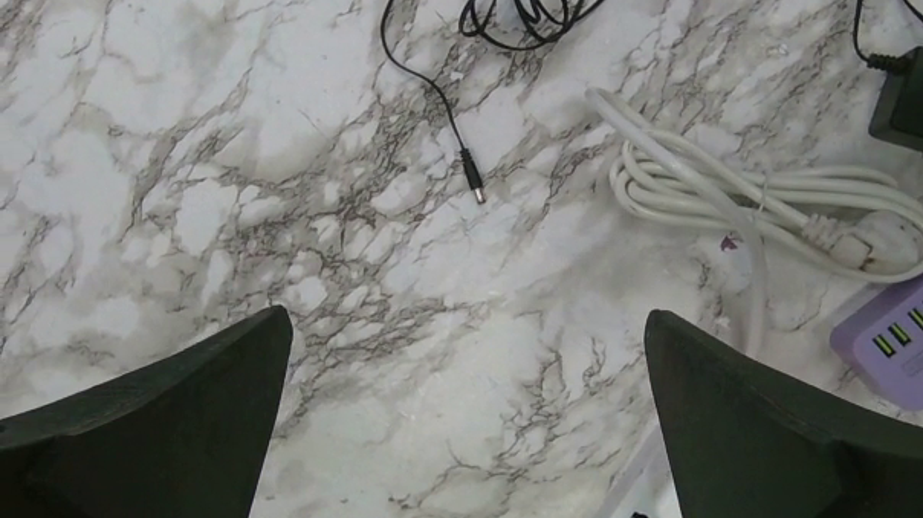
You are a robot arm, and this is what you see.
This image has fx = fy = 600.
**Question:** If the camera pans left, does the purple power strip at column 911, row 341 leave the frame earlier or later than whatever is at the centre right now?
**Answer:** earlier

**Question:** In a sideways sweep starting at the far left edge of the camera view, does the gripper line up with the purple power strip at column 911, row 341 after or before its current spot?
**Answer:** after

